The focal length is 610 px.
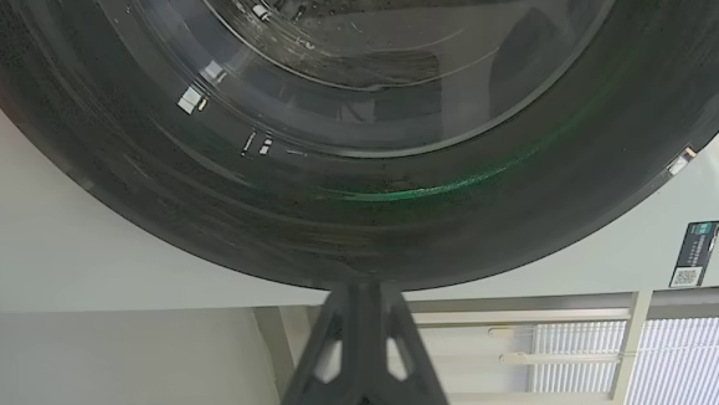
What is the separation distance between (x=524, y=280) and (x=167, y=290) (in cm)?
30.4

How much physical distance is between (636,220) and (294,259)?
271 mm

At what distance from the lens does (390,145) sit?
17.52 inches

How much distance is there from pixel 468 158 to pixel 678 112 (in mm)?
134

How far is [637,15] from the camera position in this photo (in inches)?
14.48

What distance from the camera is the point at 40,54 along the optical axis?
375 millimetres

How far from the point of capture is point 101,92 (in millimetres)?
395

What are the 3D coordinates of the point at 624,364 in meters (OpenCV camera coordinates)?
(0.819, 0.503, 1.810)

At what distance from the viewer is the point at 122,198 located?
0.417 meters

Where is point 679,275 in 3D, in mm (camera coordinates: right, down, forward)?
(272, 62, 501)

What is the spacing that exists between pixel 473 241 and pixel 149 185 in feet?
0.758

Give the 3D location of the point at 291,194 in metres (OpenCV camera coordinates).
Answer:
(-0.047, -0.004, 0.436)

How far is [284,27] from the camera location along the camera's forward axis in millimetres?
436

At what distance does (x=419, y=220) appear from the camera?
1.437 ft

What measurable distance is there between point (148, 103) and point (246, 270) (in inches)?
5.32

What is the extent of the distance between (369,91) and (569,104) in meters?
0.138

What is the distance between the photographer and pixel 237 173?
432 millimetres

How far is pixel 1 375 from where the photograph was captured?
2.443 ft
